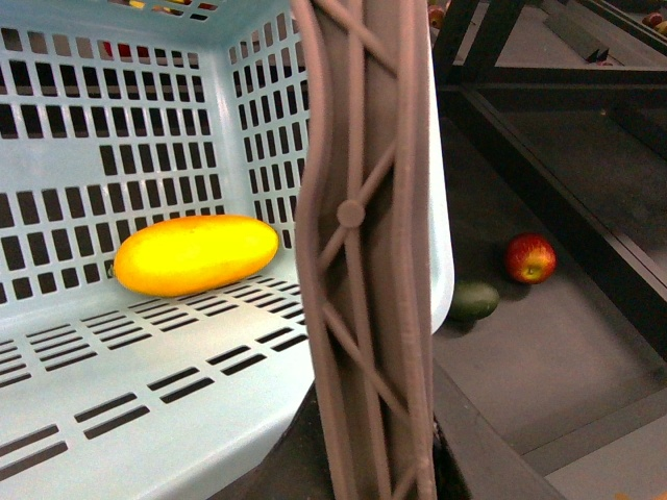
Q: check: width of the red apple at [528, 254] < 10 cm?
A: Yes
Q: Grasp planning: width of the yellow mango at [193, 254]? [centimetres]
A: 5.6 cm
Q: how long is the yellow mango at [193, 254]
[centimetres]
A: 12.0 cm
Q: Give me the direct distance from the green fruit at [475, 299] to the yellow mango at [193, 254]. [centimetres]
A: 43.6 cm
